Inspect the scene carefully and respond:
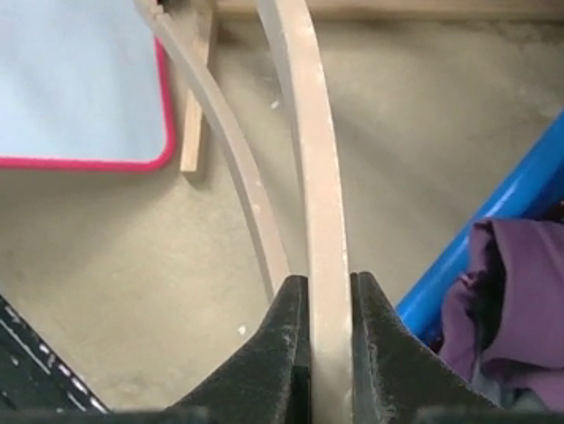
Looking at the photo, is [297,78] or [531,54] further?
[531,54]

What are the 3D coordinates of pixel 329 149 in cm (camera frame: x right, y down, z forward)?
(0.9, -1.1, 12.4)

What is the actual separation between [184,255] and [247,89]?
0.13m

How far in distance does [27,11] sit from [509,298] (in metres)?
0.35

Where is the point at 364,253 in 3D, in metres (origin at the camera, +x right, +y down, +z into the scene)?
(0.057, 0.029, 0.469)

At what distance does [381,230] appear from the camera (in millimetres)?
472

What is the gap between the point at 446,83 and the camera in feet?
1.63

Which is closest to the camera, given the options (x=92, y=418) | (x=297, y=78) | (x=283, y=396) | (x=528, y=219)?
(x=92, y=418)

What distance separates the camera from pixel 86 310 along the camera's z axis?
0.48 meters

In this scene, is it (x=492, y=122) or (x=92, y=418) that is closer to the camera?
(x=92, y=418)

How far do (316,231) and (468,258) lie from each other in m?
0.23

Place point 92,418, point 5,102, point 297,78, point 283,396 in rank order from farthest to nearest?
point 5,102, point 297,78, point 283,396, point 92,418

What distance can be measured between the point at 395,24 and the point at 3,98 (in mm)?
278

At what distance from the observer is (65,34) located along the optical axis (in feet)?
1.55

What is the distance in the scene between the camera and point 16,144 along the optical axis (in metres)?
0.43

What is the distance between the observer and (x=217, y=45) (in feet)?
1.73

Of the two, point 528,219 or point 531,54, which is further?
point 531,54

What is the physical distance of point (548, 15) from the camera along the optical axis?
0.49 meters

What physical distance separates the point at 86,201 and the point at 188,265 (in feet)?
0.30

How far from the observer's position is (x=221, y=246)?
48.4cm

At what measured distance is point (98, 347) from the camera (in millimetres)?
474

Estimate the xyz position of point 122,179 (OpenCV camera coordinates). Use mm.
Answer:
(-114, -23, 508)
